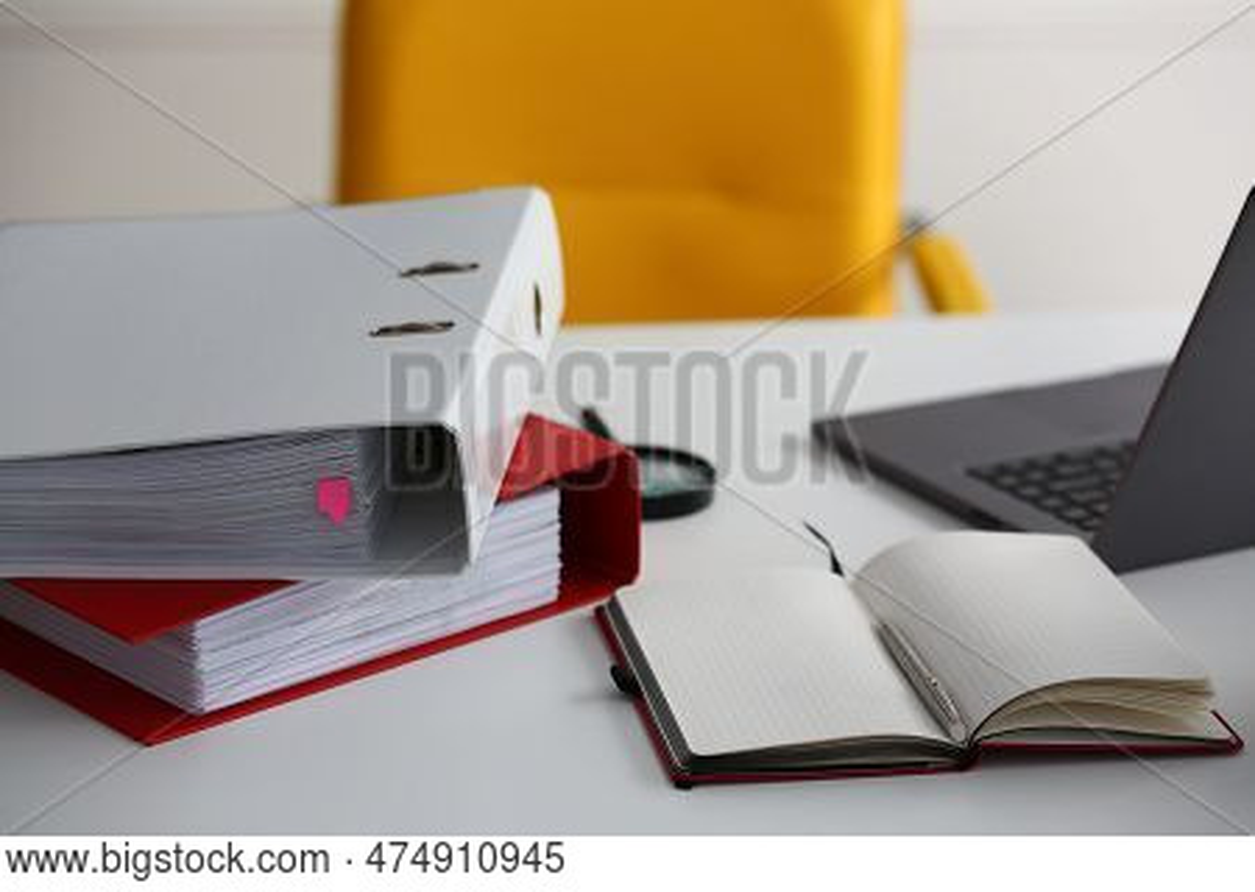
Prompt: Estimate how far the red book cover seen at (902,770) lies from the magnifying glass seen at (662,475) in the physical scene. Answer in m.
Response: 0.4 metres

Prompt: What depth does the camera see the red book cover seen at (902,770) at in m?
Response: 1.2 metres

Prompt: Length of the open notebook (longest side) in m?
Response: 0.3 metres

Prompt: camera to the open notebook distance pls
Answer in m.
Response: 1.2 metres

